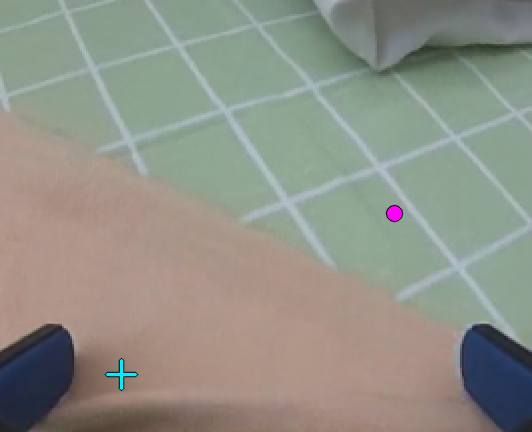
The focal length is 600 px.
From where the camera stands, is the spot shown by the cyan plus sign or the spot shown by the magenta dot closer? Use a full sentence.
The nearer to the camera, of the spot shown by the cyan plus sign and the spot shown by the magenta dot, is the spot shown by the cyan plus sign.
